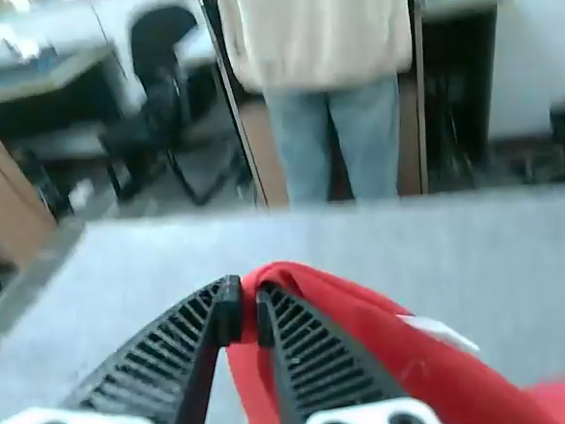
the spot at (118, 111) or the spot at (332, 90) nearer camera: The spot at (332, 90)
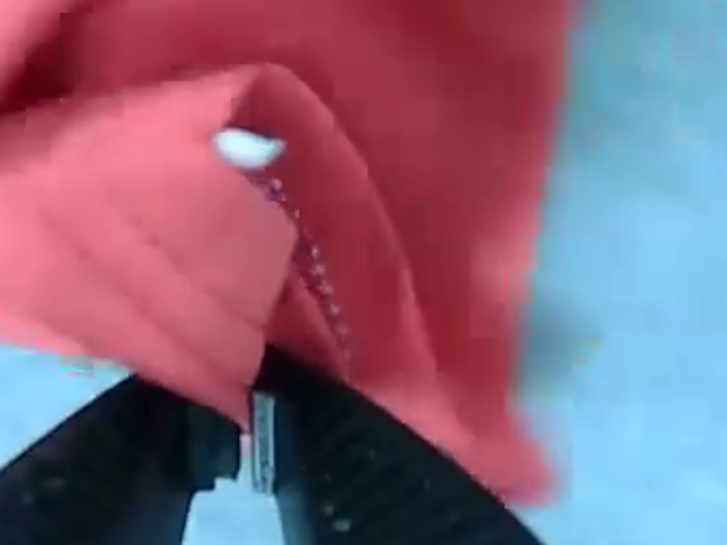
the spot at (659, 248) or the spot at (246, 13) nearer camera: The spot at (246, 13)
